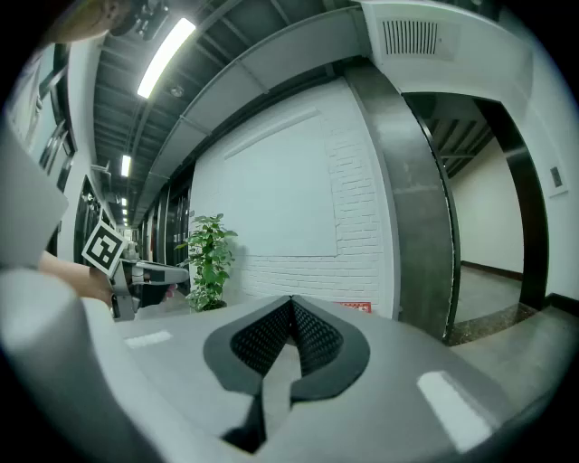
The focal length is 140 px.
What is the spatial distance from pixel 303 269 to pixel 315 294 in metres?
0.262

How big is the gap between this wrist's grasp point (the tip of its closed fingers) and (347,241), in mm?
1095

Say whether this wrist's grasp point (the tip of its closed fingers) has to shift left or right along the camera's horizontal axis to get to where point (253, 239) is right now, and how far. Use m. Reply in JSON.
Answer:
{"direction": "left", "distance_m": 0.432}

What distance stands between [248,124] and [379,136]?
2.054m

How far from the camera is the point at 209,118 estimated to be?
168.1 centimetres

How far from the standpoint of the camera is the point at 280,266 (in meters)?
1.393

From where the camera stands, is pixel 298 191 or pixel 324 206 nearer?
pixel 324 206

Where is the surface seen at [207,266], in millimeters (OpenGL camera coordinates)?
(-958, -416, -1417)

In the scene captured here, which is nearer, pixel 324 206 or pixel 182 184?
pixel 324 206

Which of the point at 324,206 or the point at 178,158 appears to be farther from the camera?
the point at 178,158

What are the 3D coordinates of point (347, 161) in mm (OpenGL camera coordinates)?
(523, 629, -1115)

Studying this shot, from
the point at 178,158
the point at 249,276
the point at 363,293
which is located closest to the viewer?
the point at 363,293

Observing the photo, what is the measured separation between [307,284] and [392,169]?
117.3 cm

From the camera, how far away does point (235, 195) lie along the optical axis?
6.038 feet

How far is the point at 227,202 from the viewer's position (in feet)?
6.336

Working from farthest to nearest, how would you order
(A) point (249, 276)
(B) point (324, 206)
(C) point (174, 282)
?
1. (A) point (249, 276)
2. (B) point (324, 206)
3. (C) point (174, 282)

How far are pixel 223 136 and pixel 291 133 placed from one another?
1740mm

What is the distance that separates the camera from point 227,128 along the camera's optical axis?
2.189 meters

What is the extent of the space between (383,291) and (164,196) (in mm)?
5770

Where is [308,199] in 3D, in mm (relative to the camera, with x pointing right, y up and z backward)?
(178, 298, -1285)

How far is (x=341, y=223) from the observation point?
1121 millimetres

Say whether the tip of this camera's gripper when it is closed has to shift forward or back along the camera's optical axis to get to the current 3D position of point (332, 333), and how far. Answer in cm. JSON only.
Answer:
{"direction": "back", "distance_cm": 4.3}

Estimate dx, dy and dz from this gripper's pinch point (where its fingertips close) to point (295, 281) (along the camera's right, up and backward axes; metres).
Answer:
(0.057, -0.454, -1.195)

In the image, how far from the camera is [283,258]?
1.382 m

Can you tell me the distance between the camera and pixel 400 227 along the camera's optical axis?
0.736 meters

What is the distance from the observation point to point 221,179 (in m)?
2.093

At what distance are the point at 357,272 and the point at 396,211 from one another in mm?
561
